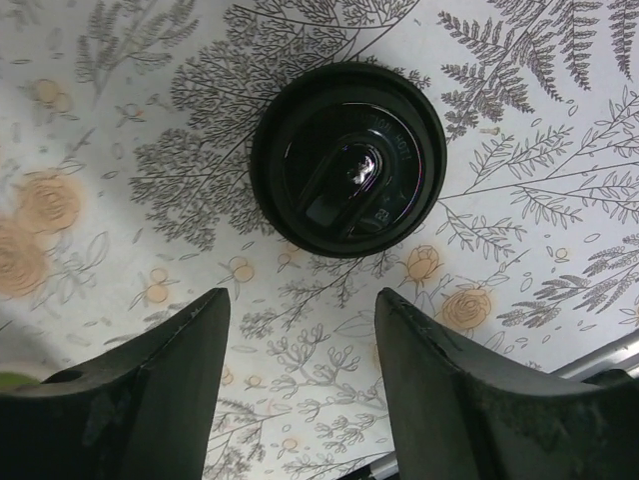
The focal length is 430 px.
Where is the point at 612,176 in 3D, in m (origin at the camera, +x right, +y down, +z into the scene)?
(0.144, -0.031, 0.216)

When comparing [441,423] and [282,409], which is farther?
[282,409]

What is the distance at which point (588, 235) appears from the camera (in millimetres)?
228

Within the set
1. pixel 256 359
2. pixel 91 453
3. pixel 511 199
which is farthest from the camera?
pixel 256 359

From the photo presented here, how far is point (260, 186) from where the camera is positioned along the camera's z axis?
0.643ft

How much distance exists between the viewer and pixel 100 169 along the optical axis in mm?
197

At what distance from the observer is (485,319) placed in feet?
0.799

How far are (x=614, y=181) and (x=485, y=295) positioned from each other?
83 millimetres

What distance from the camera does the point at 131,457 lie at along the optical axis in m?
0.066

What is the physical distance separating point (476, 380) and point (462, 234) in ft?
0.518

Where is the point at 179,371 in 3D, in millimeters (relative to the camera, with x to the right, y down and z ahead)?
(-30, 28, 91)

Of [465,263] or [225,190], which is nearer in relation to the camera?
[225,190]

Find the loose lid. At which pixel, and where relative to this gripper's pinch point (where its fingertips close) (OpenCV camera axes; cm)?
(348, 160), offset (1.9, -5.4, 3.7)

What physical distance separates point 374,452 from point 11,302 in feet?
0.761

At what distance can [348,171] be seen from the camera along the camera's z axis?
18.7 centimetres

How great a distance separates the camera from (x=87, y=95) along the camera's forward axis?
18.5cm

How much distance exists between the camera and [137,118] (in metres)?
0.190

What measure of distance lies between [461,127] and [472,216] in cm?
4.5
